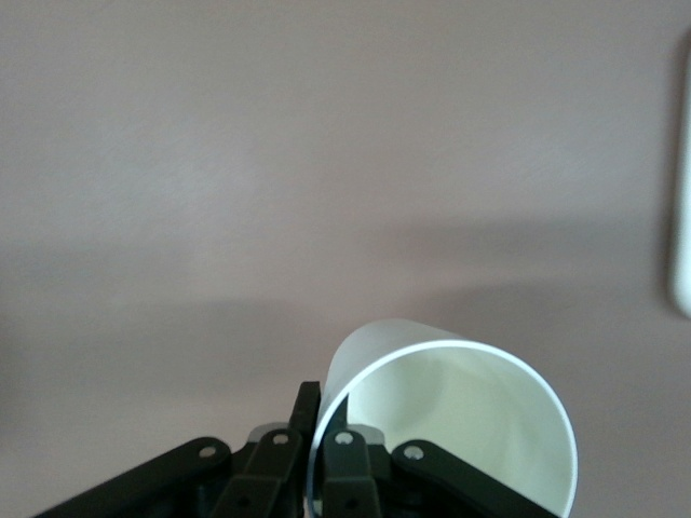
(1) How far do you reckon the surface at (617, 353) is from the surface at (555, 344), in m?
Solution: 0.050 m
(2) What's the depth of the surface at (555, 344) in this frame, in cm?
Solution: 32.4 cm
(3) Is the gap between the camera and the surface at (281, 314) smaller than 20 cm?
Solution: no
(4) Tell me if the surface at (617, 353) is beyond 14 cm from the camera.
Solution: yes
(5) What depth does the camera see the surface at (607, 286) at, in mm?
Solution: 319 mm
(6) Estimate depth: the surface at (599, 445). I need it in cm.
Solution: 33.5 cm
